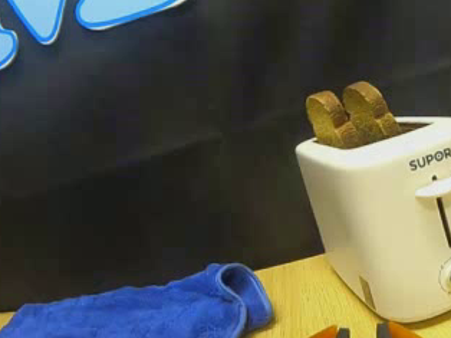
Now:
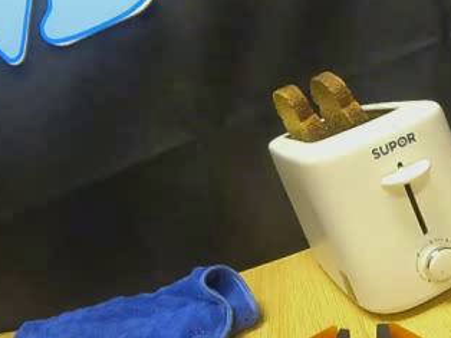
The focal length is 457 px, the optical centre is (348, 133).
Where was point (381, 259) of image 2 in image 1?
[405, 269]
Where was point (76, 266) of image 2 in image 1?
[84, 253]
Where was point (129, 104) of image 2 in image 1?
[158, 95]
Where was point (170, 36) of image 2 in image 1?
[204, 31]
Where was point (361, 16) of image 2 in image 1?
[395, 29]
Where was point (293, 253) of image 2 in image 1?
[309, 256]
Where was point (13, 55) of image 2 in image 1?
[45, 34]
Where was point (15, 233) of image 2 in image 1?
[25, 214]
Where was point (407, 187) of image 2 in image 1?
[438, 201]
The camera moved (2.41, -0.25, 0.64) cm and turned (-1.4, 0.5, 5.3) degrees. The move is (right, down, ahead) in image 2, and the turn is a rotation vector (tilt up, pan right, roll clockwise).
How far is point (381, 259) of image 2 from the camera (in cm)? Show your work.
In image 1: (405, 269)
Lens distortion: too large to triangulate
Estimated depth ≈ 31.0 cm
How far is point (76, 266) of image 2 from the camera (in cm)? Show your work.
In image 1: (84, 253)
Lens distortion: too large to triangulate
Estimated depth ≈ 47.4 cm
